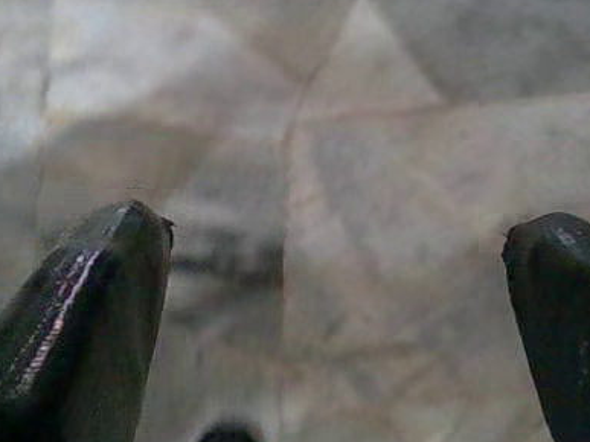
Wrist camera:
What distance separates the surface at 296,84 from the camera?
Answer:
Depth: 27.5 in.
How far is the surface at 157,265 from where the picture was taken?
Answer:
3.7 in from the camera.
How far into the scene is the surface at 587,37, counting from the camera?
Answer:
29.9 in, roughly.
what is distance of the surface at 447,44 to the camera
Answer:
28.6 in, roughly.
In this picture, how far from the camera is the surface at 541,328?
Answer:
Approximately 3.5 in.
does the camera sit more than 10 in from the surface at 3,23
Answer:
Yes
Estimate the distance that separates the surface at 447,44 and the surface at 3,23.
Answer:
It's about 20.6 in.
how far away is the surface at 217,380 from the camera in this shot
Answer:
I'd estimate 24.6 in.
